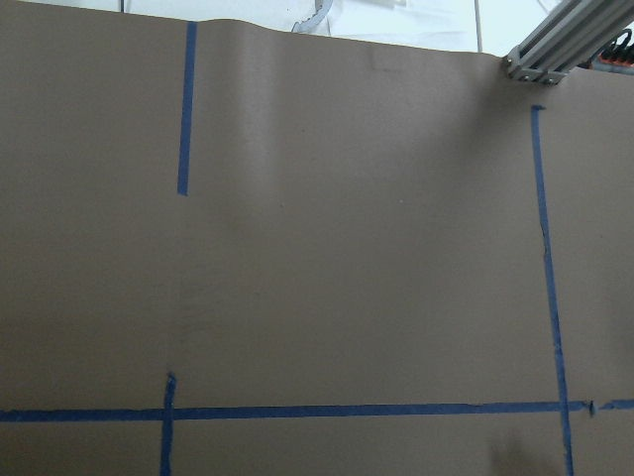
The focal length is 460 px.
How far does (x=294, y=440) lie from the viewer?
1.414ft

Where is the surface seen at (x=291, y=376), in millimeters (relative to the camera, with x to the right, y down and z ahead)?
(-25, 130, 442)

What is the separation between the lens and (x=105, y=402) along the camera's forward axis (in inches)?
16.08

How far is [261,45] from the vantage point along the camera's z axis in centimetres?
50.0

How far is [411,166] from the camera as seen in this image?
506mm

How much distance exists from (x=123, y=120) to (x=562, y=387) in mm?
531

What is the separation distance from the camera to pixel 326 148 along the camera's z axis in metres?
0.49

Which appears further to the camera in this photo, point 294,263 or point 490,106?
point 490,106

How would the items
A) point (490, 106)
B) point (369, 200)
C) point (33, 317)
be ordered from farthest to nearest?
point (490, 106)
point (369, 200)
point (33, 317)

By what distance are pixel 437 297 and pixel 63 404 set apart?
1.202 feet

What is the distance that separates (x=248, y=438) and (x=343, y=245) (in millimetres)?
206

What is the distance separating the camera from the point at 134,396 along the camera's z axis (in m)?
0.41

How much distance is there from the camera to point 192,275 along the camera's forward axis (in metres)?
0.44

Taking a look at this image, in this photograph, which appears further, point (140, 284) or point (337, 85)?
point (337, 85)

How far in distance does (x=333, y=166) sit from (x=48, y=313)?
30.7cm

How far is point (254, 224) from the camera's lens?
0.46 meters

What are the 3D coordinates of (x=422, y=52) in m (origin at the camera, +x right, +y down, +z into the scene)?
(0.122, -0.219, 0.534)

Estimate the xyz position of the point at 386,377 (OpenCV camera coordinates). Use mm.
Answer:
(69, 136, 457)

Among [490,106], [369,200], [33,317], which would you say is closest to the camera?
[33,317]

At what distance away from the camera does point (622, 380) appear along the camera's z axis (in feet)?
1.65

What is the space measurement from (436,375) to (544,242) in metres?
0.20

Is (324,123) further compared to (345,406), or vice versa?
(324,123)

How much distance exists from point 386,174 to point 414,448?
28.0 cm
